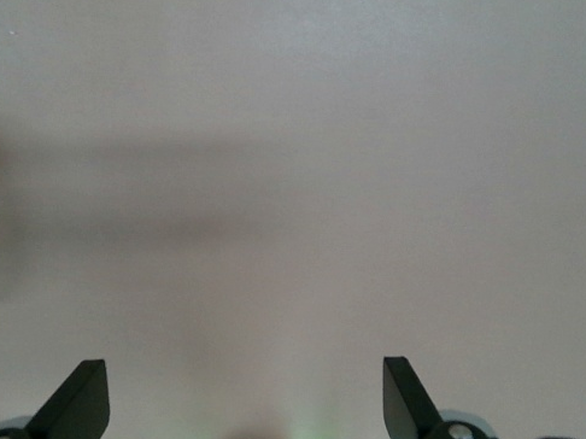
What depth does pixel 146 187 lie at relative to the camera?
1.921 feet

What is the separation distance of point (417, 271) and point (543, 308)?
18.9 centimetres

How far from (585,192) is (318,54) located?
15.36 inches

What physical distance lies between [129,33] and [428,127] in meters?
0.377

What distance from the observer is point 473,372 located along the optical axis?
2.263 ft

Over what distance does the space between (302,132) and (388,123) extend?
0.353ft

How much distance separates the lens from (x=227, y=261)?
621mm

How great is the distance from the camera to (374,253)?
24.70 inches

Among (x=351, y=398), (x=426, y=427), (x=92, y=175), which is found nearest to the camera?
(x=426, y=427)

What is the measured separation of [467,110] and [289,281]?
31.4 centimetres

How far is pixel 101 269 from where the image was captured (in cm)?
61.6

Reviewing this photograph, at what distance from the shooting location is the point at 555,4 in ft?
1.777

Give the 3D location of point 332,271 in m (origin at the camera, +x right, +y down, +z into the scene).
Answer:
(0.052, 0.070, 0.633)

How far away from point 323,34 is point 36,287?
0.498 metres

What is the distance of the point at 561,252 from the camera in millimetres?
639

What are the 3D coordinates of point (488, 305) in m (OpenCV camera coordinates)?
(0.270, 0.119, 0.658)

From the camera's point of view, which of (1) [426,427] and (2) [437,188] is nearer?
(1) [426,427]

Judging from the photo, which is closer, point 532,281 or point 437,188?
point 437,188

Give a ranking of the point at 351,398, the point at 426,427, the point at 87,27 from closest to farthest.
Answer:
the point at 426,427
the point at 87,27
the point at 351,398

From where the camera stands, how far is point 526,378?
0.697 meters

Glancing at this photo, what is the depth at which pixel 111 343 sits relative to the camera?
0.650 meters

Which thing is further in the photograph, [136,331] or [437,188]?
[136,331]

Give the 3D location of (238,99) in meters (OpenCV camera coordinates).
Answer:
(-0.067, -0.146, 0.558)
